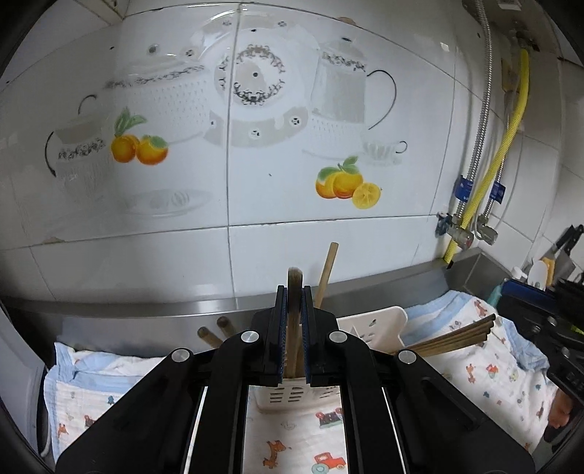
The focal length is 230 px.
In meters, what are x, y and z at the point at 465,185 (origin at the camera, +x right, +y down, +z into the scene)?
(0.300, -0.088, 0.303)

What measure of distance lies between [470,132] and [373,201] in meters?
0.263

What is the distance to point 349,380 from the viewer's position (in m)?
0.058

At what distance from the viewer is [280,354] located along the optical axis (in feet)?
0.245

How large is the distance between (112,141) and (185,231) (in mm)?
133

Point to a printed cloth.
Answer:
[493, 372]

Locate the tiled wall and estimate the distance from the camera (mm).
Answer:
(256, 182), 232 mm

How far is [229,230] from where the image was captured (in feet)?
0.818

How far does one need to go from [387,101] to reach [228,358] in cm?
29.6

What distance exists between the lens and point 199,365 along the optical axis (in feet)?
0.229

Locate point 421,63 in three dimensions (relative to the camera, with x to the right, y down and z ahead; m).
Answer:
(0.175, -0.238, 0.204)

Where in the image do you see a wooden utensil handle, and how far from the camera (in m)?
(294, 314), 0.120 m

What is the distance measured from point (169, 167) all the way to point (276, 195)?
120 millimetres

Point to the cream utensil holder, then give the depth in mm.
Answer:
(380, 325), 269 mm

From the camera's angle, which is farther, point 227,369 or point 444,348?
point 444,348

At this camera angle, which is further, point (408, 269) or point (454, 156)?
point (408, 269)

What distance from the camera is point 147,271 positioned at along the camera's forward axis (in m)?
0.238

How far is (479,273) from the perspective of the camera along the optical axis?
1.560 ft

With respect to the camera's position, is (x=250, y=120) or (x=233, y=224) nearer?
(x=250, y=120)

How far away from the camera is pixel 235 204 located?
23.6 centimetres

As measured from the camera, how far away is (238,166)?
8.54 inches
